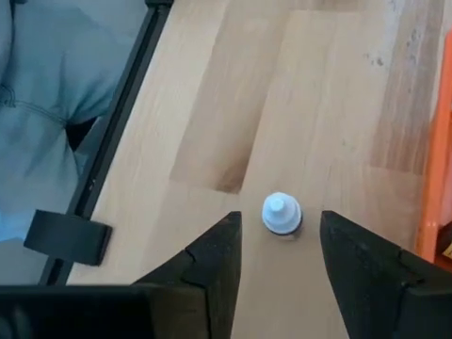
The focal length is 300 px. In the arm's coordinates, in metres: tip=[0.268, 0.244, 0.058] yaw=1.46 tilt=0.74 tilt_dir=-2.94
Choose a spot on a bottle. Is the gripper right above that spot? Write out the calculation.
Bottle: pixel (280, 214)
Where the gripper would land: (291, 232)
Offset right in the image ≈ -0.003 m
Offset up in the image ≈ 0.006 m
Image right, in the arm's axes = (cos(yaw), sin(yaw)) = (cos(1.46), sin(1.46)) = (0.111, 0.994)
Image up, in the arm's axes = (-sin(yaw), cos(yaw)) = (-0.994, 0.111)
Move = offset right × image right + offset up × image up = -0.003 × (0.111, 0.994) + 0.006 × (-0.994, 0.111) = (-0.006, -0.002) m
Target = tip + move = (0.268, 0.244) + (-0.006, -0.002) = (0.262, 0.242) m
Distance to move = √((-0.006)² + (-0.002)²) = 0.006 m
Lined up (within 0.02 m)? 0.006 < 0.02, so yes
